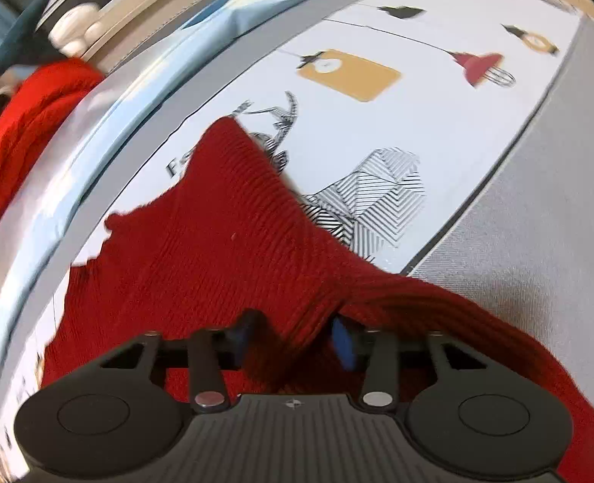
Operator: Camera-to-spot at (184, 224) range?
Robot: roughly 195 mm
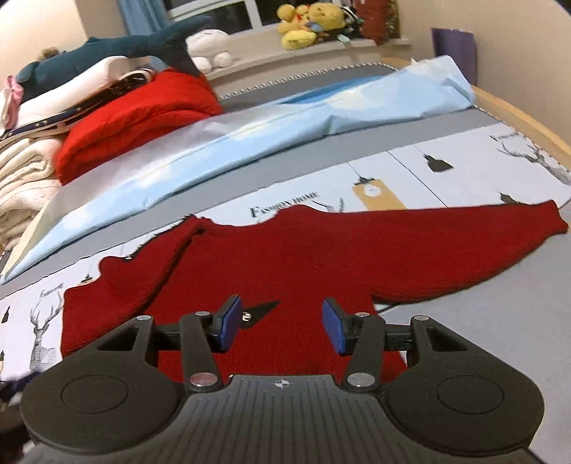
Operator: Camera-to-spot at (114, 118) range?
Robot: roughly 564 mm
